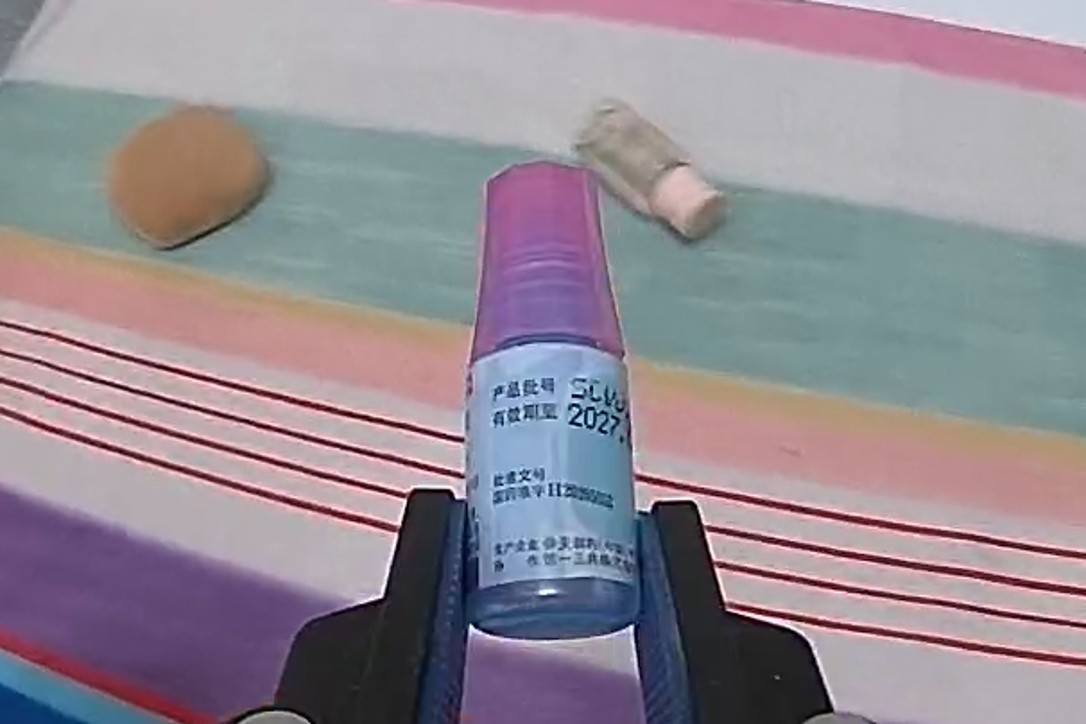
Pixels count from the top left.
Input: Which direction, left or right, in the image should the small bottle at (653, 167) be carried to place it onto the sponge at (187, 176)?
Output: left
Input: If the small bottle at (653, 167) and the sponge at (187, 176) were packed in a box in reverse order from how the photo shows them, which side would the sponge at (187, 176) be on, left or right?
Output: right
